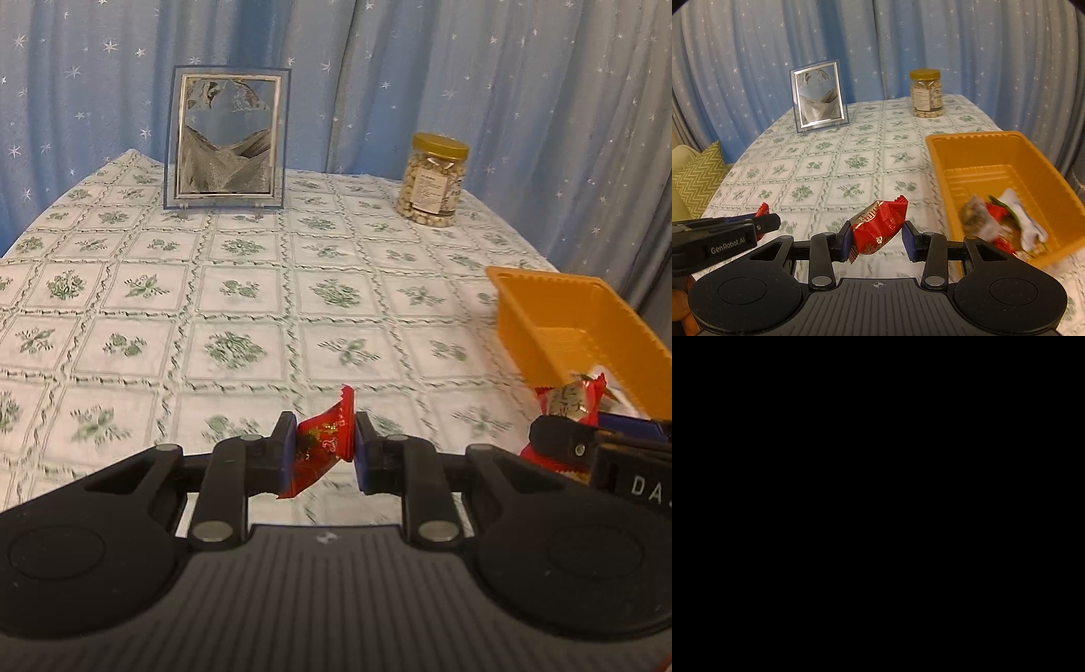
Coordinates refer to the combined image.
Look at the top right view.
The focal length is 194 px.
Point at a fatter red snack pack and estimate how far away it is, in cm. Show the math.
Pixel: (880, 227)
Opposite edges: (864, 209), (887, 242)
Apparent size = √((887 - 864)² + (242 - 209)²) = 40 px
True size ≈ 2.9 cm
Depth = focal length × true size / apparent size = 194 × 2.9 / 40 = 14.1 cm
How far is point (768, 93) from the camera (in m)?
0.766
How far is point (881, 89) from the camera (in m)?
0.738
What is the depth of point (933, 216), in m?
0.279
